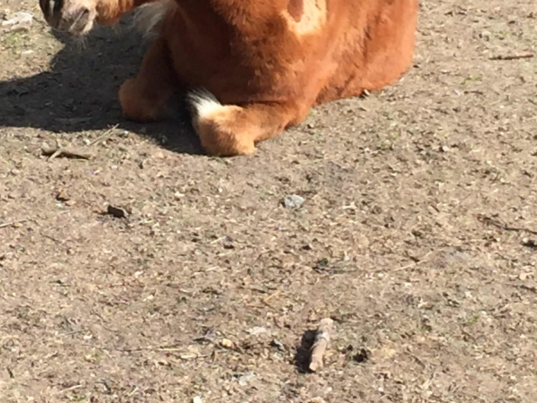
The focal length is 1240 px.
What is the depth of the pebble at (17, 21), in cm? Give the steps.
Edges: (0, 25), (33, 18)
Real span: about 16.8 cm
Span in pixels = sqrt((33 - 0)^2 + (25 - 18)^2) = 34 px
Depth = focal length * real span / span in pixels = 1240 * 16.8 / 34 = 612.7 cm
